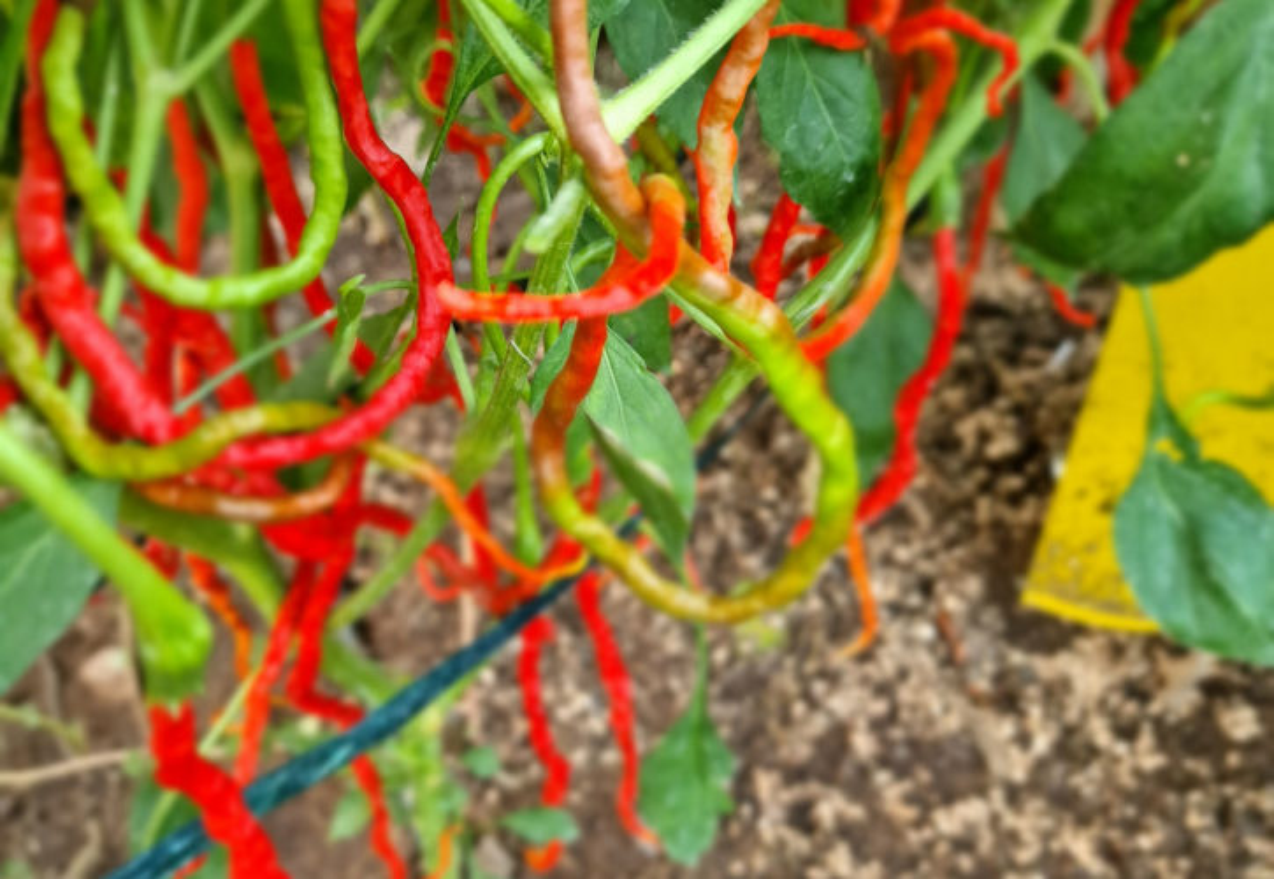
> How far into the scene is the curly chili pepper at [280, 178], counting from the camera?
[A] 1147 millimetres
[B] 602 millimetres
[B]
